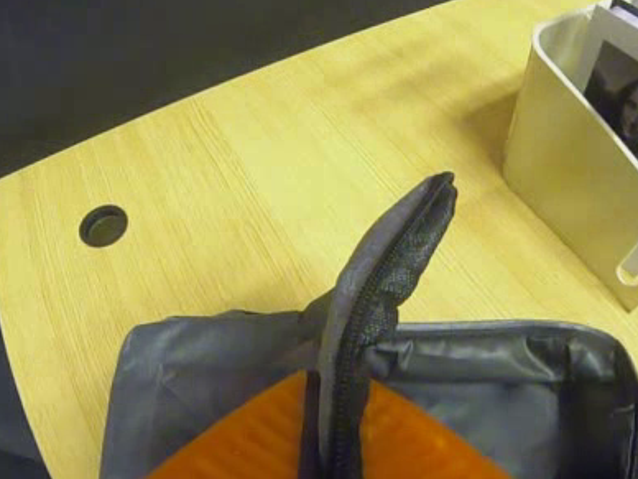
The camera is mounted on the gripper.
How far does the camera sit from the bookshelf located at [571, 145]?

around 41.5 centimeters

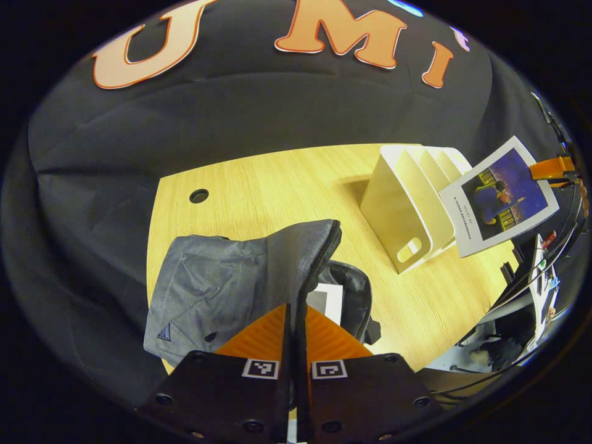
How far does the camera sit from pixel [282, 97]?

around 43.0 centimeters

